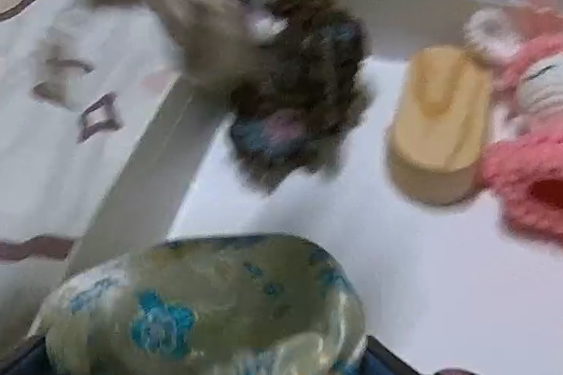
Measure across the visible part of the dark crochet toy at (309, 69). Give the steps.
Actual span ≈ 9.0 cm
Edge pixels: (263, 184), (336, 6)
Span in the image = sqrt((336 - 263)^2 + (184 - 6)^2) = 192 px
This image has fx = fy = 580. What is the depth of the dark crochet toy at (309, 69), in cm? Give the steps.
Distance from the camera = focal length * actual span / span in the image = 580 * 9.0 / 192 = 27.2 cm
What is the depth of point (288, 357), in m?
0.110
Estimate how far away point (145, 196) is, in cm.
23.2
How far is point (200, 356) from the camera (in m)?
0.112
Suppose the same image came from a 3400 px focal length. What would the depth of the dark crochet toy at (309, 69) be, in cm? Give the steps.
Distance from the camera = focal length * actual span / span in the image = 3400 * 9.0 / 192 = 159.4 cm
